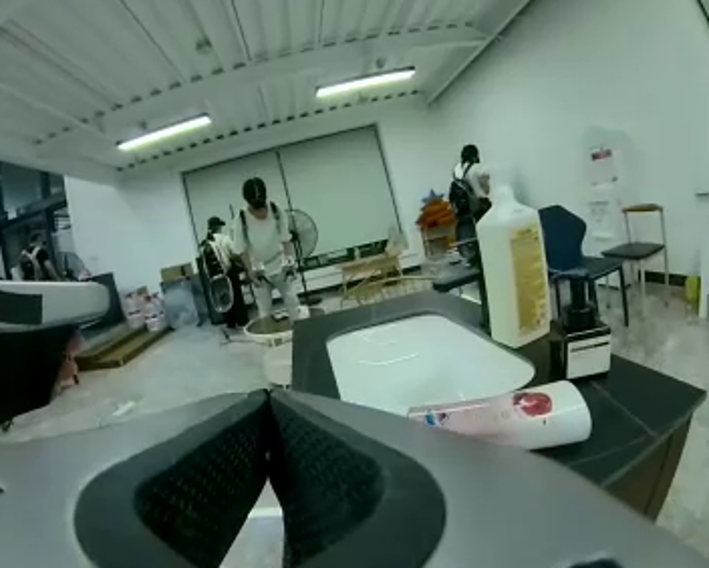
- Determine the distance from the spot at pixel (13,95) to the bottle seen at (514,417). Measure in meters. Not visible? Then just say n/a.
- 3.76 meters
